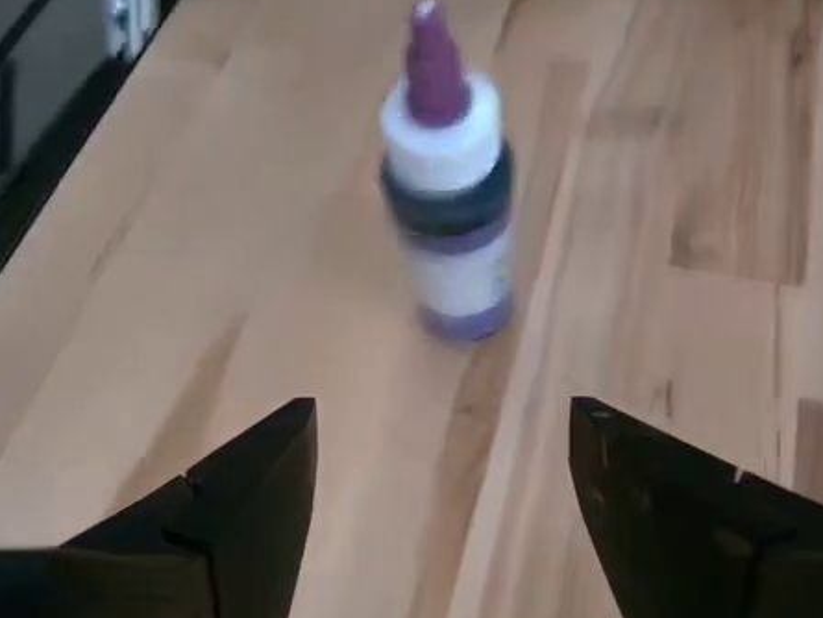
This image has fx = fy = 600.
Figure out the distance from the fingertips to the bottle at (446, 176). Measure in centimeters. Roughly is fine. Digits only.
6

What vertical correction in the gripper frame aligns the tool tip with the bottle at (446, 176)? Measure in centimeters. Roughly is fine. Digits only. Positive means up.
4

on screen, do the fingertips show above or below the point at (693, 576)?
above

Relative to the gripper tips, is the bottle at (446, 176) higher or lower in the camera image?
higher

